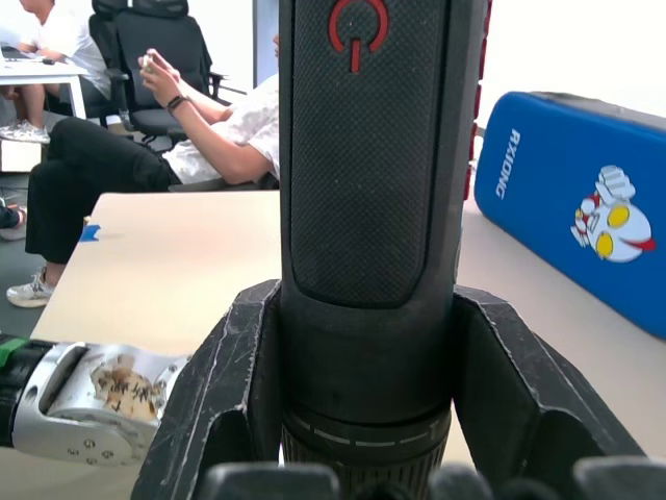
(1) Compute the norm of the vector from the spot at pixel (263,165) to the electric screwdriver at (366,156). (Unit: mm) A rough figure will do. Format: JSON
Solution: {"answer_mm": 1135}
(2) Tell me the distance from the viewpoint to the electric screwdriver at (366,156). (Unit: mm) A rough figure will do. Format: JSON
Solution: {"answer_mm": 63}
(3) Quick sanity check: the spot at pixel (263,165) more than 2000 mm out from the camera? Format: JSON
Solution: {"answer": false}
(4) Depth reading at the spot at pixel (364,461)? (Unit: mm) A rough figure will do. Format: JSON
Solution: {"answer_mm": 78}
